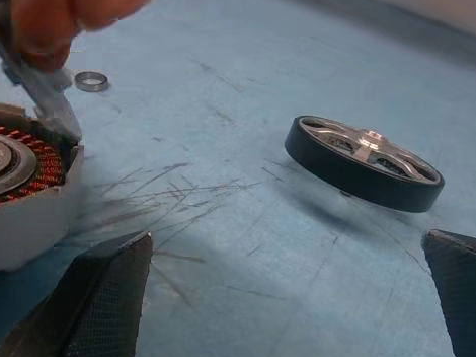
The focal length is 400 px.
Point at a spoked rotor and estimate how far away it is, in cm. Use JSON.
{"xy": [364, 160], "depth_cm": 19.3}
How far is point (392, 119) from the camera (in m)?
0.313
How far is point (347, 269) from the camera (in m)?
0.182
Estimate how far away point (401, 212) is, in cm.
22.3
